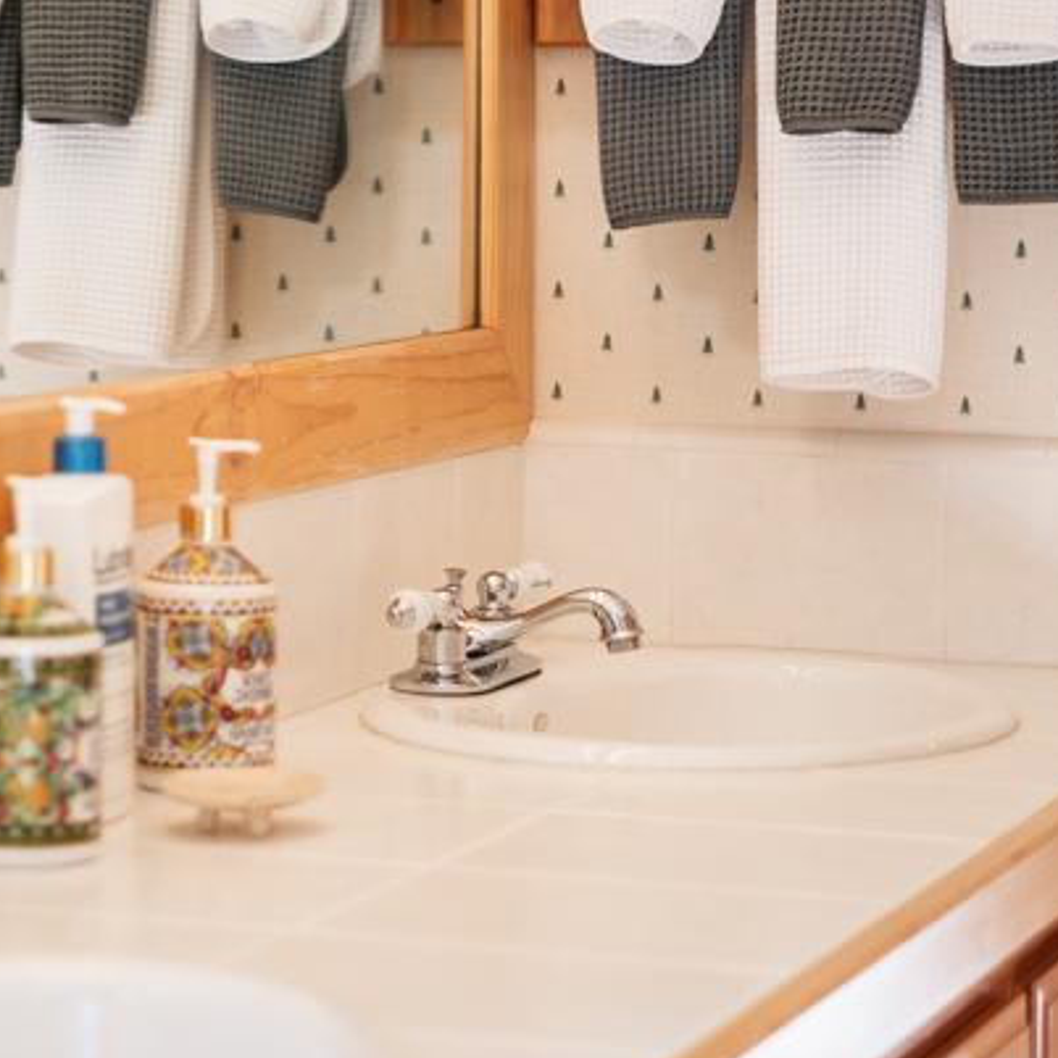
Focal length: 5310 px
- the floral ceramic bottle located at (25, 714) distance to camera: 2.63m
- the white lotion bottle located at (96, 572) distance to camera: 2.74m
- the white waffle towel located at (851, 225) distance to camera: 3.35m
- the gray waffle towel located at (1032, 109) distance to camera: 3.29m
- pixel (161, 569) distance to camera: 2.86m
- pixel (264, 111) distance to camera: 3.24m
